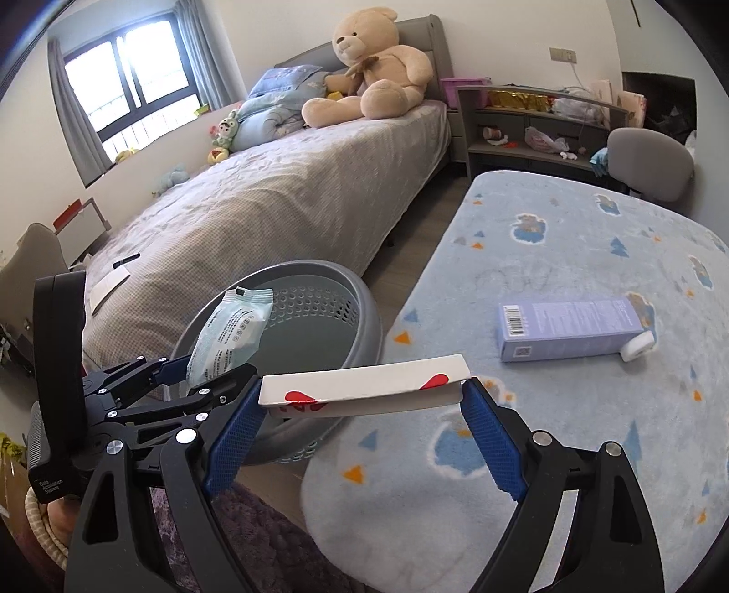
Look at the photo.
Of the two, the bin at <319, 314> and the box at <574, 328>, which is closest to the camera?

box

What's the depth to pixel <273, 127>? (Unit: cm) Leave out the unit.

132.9

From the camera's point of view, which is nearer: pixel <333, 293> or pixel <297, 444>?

pixel <297, 444>

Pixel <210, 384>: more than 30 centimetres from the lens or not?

no

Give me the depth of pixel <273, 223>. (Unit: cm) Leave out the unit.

59.7

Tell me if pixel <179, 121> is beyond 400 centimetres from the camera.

no

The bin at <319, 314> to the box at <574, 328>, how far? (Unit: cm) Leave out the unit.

32.6

